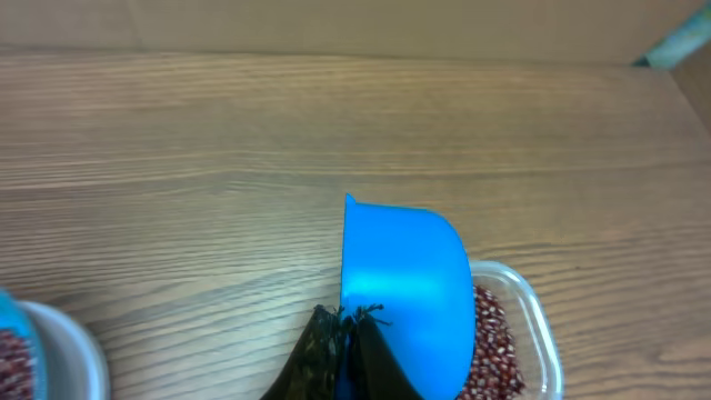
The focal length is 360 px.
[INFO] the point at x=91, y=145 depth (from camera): 331 millimetres
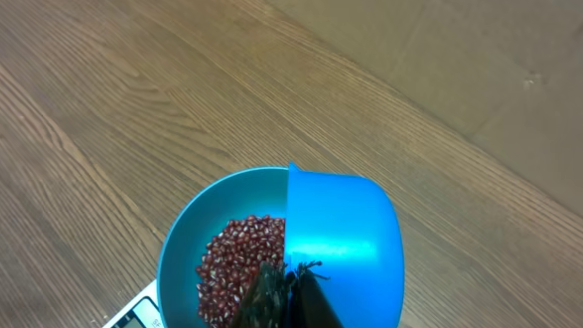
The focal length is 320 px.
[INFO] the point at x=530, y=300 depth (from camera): 350 millimetres
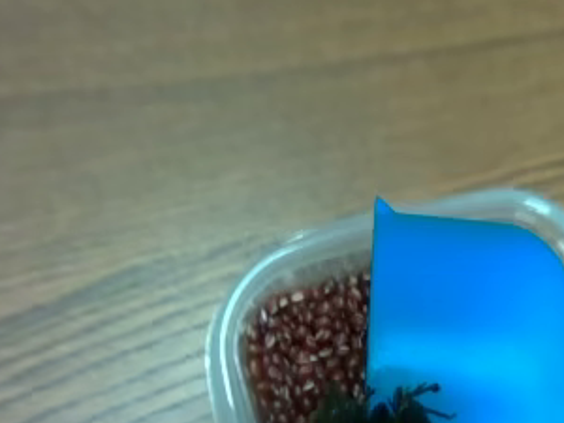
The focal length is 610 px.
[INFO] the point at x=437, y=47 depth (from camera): 350 millimetres
